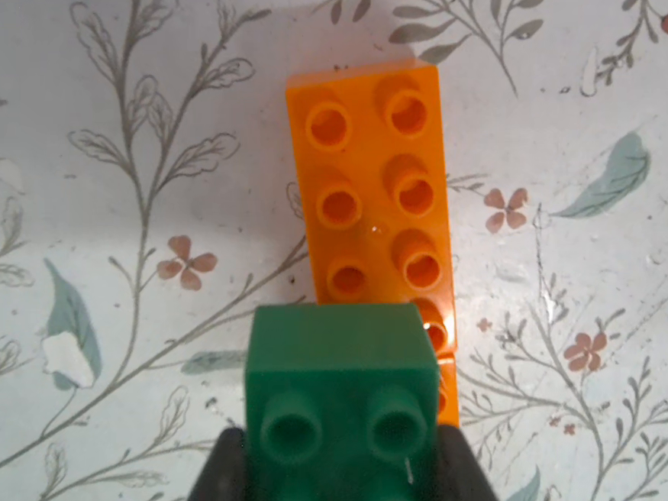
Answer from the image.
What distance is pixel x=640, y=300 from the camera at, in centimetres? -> 14.1 cm
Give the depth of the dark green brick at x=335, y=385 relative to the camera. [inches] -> 3.3 in
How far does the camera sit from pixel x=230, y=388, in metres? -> 0.147 m
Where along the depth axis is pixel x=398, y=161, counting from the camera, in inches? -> 4.1 in
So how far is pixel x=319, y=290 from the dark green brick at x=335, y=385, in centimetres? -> 3.2 cm
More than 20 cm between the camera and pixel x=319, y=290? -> no
